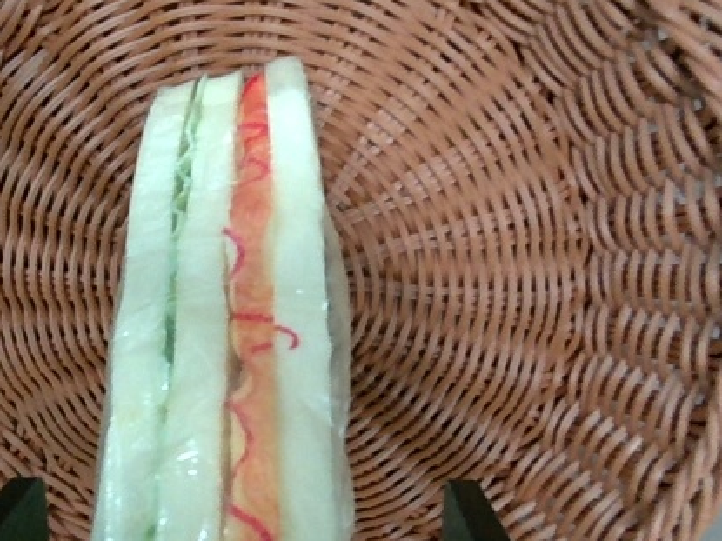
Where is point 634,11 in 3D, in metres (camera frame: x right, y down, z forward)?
(0.068, -0.065, 0.175)

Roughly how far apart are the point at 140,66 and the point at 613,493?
19.8cm

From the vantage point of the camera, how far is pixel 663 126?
0.616 ft

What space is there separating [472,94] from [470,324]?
0.074m

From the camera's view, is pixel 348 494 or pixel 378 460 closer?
pixel 348 494

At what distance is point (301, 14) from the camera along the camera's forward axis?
0.208 meters

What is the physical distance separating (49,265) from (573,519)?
192 millimetres

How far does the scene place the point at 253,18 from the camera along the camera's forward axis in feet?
0.687

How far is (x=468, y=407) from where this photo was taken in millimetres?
236

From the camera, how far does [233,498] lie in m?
0.132

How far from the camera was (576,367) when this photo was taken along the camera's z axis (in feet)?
0.754

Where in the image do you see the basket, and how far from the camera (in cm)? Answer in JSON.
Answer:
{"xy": [557, 195], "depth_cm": 21.9}

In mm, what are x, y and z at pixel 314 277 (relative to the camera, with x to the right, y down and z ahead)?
(-11, 2, 154)

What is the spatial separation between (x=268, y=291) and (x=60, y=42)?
124 mm

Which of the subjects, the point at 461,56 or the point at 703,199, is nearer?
the point at 703,199

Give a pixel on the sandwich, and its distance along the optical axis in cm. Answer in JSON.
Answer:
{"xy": [235, 352], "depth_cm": 14.5}

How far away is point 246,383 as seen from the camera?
142mm

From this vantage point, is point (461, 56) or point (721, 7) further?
point (461, 56)

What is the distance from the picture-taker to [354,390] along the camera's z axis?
0.234m
